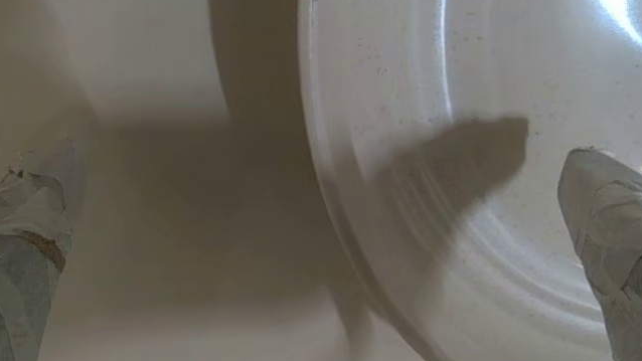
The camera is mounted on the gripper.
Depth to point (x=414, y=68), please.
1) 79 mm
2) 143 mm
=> 2
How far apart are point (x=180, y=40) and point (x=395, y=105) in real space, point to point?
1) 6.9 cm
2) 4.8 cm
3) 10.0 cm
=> 2
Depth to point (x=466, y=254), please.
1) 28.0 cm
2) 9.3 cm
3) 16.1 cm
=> 3
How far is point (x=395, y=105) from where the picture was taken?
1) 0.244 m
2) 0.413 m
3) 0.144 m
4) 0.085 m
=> 3
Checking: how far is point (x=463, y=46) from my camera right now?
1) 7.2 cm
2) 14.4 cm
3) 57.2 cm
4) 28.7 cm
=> 2
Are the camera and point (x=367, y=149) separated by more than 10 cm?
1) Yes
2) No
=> 1
